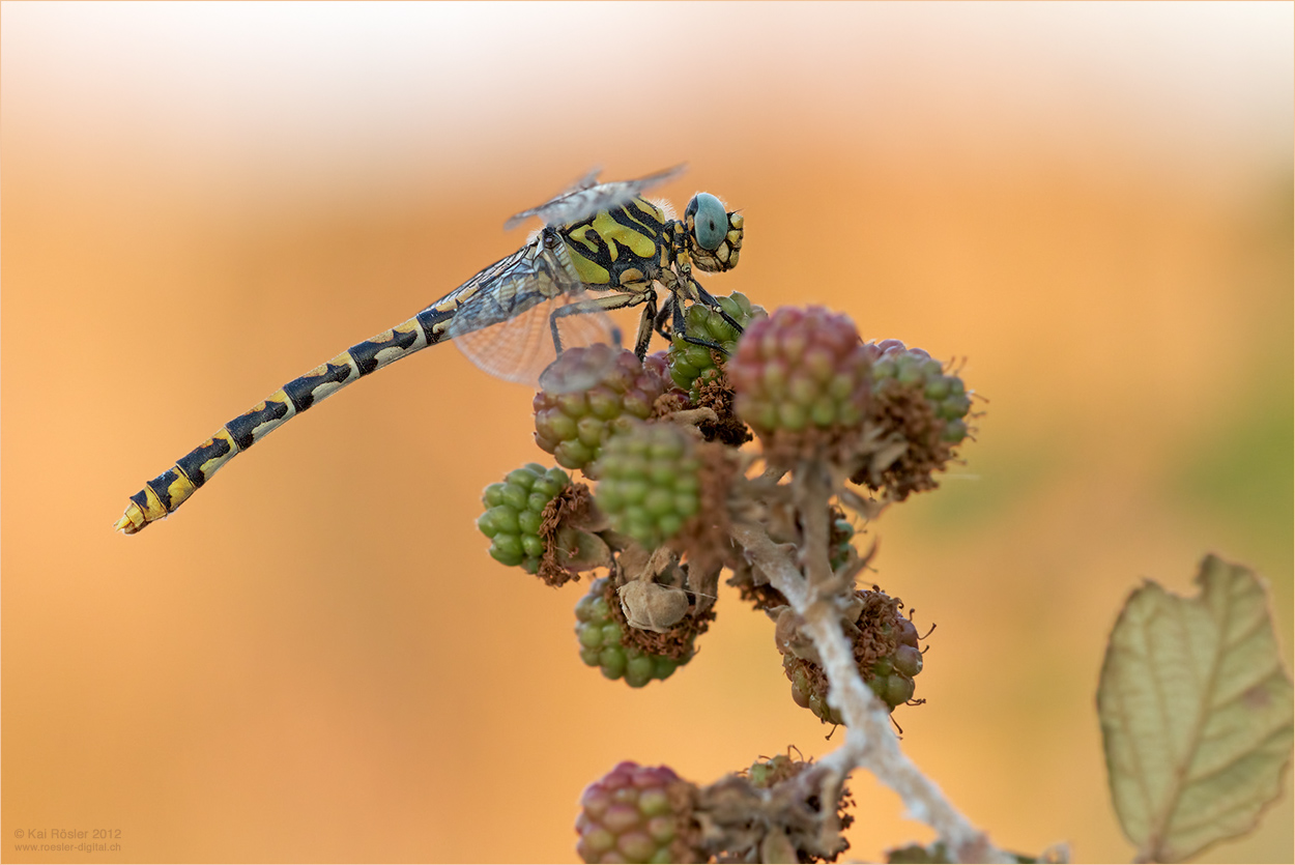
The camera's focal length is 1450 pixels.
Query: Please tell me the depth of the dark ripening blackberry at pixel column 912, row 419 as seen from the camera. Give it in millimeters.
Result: The depth is 103 mm.
